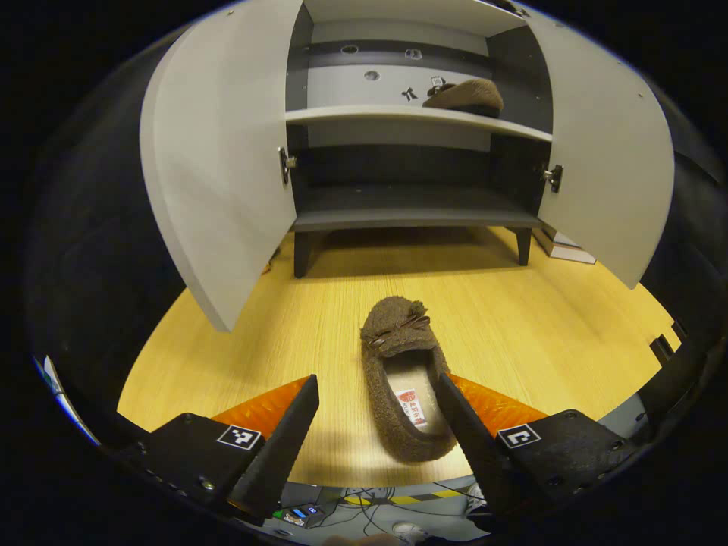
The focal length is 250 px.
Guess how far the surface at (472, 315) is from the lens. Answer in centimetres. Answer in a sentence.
In camera coordinates, the surface at (472, 315) has a depth of 31.5 cm.
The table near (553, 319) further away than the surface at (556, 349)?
Yes.
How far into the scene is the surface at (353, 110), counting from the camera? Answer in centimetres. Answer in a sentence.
Looking through the camera, the surface at (353, 110) is about 25.5 cm away.
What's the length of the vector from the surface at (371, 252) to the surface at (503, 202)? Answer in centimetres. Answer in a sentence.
A straight line from the surface at (371, 252) to the surface at (503, 202) would be 29.4 cm long.
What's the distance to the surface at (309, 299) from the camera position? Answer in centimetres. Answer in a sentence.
The z-distance from the camera to the surface at (309, 299) is 38.0 cm.
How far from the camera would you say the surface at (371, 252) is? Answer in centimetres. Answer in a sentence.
From the lens, the surface at (371, 252) is about 48.1 cm away.
